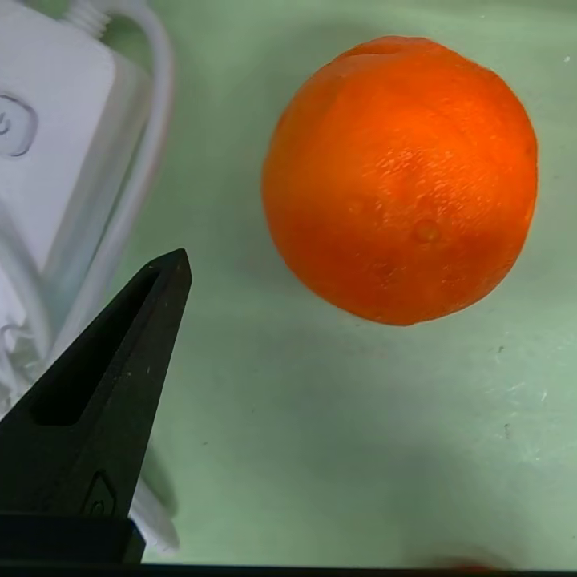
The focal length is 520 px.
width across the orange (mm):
71
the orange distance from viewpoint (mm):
122
